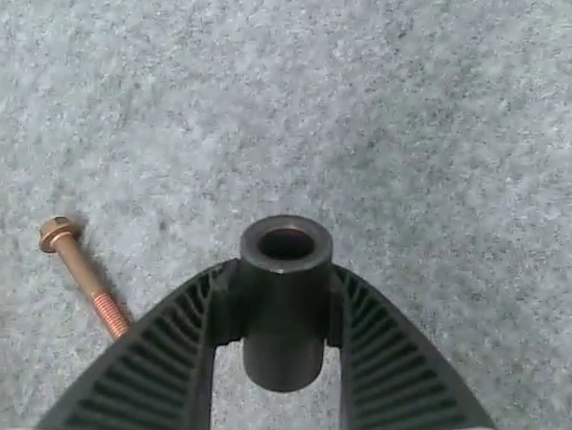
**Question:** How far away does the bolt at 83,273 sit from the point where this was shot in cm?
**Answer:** Roughly 25.7 cm from the viewpoint.

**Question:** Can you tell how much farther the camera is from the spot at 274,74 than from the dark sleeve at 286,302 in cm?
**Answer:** Roughly 14.6 cm.

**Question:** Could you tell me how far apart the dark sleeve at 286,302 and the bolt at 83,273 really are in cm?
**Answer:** 17.1 cm or so.

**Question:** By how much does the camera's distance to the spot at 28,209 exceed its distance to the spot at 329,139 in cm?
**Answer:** Around 4.8 cm, I think.

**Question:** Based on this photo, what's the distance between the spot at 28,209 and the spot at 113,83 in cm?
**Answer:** They're about 8.0 cm apart.

